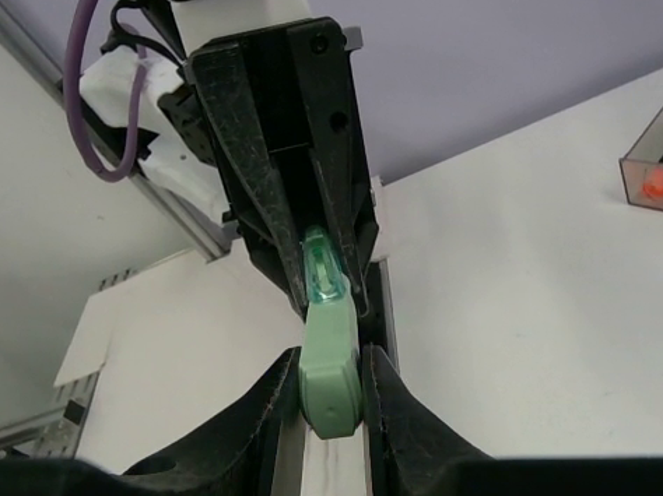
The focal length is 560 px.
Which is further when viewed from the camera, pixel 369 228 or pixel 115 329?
pixel 115 329

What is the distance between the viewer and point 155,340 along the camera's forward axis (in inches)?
32.88

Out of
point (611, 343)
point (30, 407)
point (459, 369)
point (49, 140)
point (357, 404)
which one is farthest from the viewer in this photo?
point (30, 407)

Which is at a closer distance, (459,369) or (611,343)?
(611,343)

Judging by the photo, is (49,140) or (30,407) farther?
(30,407)

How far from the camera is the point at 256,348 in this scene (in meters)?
0.72

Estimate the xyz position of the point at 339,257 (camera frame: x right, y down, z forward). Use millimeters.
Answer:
(3, 4, 225)

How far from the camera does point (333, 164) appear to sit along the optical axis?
0.24m

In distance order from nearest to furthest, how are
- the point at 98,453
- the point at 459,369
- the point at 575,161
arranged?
the point at 459,369, the point at 575,161, the point at 98,453

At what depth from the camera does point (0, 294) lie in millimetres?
1038

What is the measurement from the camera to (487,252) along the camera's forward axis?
639 mm

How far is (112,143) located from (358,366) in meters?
0.47

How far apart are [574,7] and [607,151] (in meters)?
0.19

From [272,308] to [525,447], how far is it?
39.3 cm

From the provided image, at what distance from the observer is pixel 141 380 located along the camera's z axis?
0.78 meters

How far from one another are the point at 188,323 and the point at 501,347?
474mm

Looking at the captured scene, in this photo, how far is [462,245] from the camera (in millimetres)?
668

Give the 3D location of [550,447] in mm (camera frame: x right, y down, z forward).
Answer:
(187, 171, 453)

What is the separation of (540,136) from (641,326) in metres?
0.33

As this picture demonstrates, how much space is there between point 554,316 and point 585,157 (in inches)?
9.27

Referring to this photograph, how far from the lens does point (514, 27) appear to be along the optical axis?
27.66 inches

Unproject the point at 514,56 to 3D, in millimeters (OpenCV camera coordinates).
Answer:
(239, -250, 728)

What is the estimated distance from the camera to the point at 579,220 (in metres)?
0.60
